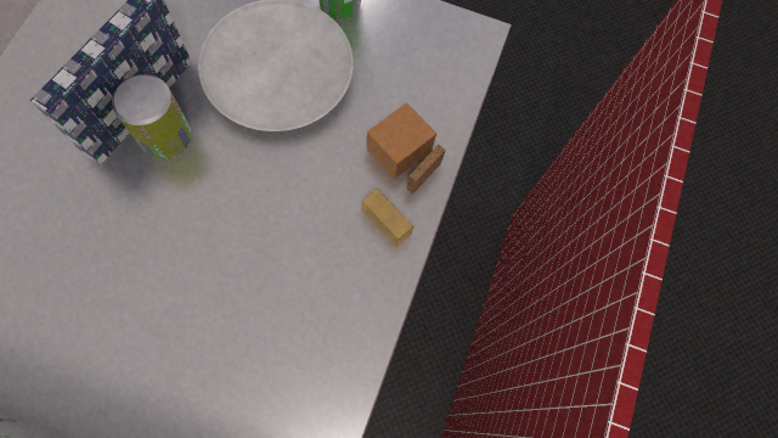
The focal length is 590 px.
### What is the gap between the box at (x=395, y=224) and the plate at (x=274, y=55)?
Approx. 13.9 cm.

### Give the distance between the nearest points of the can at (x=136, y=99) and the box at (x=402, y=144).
Approx. 25.4 cm.

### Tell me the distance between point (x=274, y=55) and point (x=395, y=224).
Approx. 33.8 cm.

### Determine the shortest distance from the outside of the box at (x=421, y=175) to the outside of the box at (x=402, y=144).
Approx. 1.2 cm.

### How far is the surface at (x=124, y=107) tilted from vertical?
Approx. 89°.

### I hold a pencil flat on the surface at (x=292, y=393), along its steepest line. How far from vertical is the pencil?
Approx. 90°.

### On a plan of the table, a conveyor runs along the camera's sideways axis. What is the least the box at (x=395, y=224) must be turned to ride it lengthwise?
Approx. 47°.

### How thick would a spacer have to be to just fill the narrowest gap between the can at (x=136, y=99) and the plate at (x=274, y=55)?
Approx. 4.2 cm.

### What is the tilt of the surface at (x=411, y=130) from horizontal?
Approx. 0°.

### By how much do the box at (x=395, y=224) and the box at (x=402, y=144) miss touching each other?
Approx. 3.9 cm.

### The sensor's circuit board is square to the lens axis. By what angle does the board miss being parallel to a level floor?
Approx. 19°.

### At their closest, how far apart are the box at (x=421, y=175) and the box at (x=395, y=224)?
Approx. 4.2 cm.

